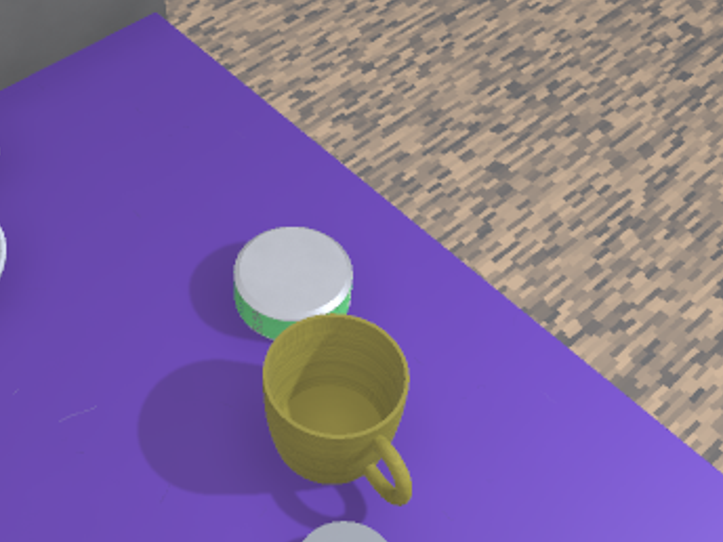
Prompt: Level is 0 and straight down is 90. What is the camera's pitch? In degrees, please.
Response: 52

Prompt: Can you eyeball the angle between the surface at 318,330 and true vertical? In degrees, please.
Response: 2

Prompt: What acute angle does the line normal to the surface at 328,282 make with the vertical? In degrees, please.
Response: 0

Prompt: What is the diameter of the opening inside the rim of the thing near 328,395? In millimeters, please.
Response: 85

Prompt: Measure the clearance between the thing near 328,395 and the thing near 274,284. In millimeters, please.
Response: 29

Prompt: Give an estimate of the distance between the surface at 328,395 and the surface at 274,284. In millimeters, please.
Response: 86

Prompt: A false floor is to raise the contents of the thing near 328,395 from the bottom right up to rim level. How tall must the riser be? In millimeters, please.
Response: 72

